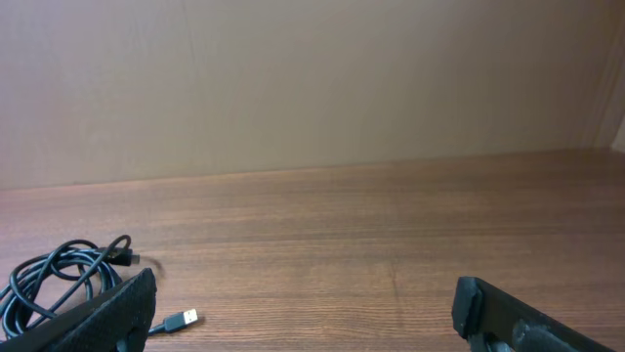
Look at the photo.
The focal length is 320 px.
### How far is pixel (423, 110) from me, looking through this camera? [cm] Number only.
59

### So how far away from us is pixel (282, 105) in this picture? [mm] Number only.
594

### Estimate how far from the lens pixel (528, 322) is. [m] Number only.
0.07

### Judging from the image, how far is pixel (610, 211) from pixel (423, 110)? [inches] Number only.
12

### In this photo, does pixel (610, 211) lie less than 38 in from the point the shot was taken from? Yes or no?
Yes.

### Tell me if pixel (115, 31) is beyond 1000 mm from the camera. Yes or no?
No.

